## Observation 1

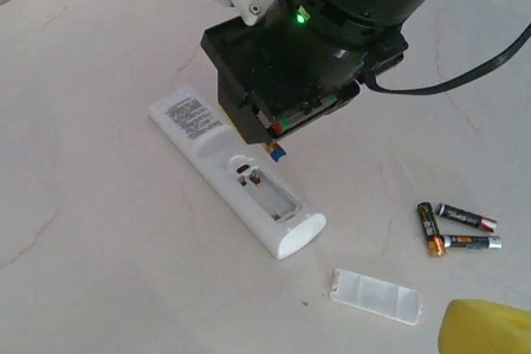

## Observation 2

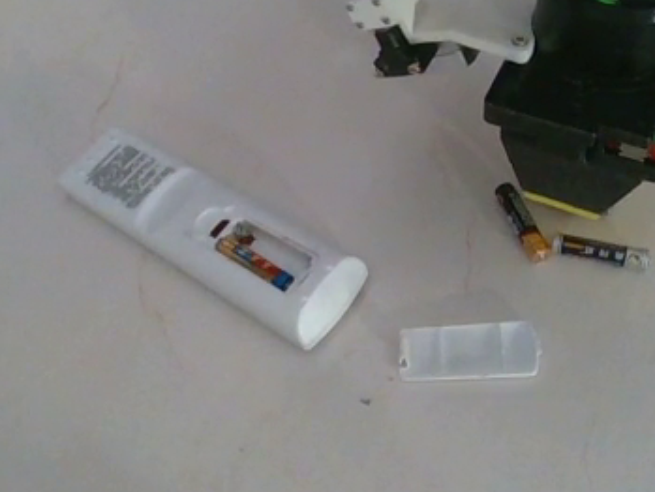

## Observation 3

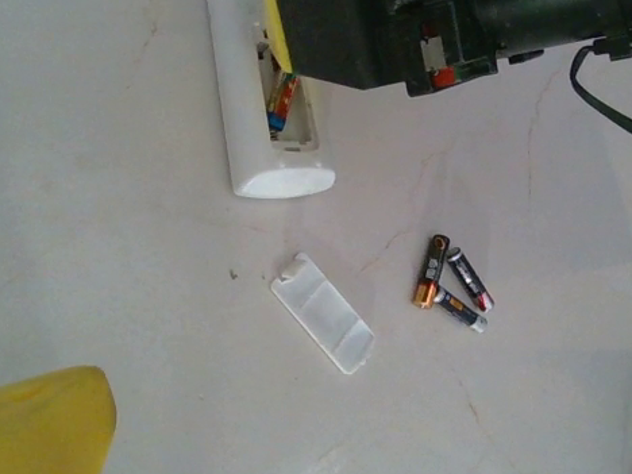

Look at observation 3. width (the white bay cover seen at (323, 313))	2.4 centimeters
